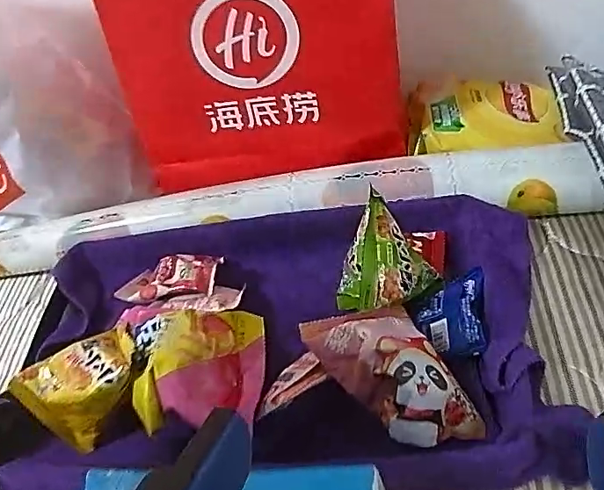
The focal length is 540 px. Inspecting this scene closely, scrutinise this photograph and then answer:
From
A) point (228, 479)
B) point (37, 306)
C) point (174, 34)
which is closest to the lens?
point (228, 479)

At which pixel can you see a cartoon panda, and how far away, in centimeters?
[411,381], 25.9 centimeters

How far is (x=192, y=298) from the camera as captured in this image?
365 millimetres

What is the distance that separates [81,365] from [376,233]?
0.192 metres

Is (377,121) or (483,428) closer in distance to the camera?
(483,428)

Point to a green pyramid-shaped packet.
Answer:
(381,267)

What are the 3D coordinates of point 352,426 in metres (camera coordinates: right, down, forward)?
(0.027, 0.104, 0.300)

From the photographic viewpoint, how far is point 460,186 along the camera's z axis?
1.274ft

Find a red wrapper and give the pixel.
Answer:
[431, 249]

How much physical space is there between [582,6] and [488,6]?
95 millimetres

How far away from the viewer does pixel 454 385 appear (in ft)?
0.897

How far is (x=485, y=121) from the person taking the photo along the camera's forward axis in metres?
0.441

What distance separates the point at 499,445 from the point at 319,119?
0.921ft

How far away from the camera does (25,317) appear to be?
44.2cm

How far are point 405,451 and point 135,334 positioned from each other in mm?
173

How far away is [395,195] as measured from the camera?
1.297 ft

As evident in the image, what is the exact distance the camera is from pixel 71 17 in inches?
19.33

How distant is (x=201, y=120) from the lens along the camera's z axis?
43.9 centimetres

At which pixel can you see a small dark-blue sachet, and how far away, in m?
(455,315), 0.313 m

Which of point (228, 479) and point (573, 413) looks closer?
point (228, 479)

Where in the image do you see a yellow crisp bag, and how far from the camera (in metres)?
(486, 113), 0.447 metres

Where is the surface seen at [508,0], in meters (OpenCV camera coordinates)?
(0.184, -0.237, 0.450)
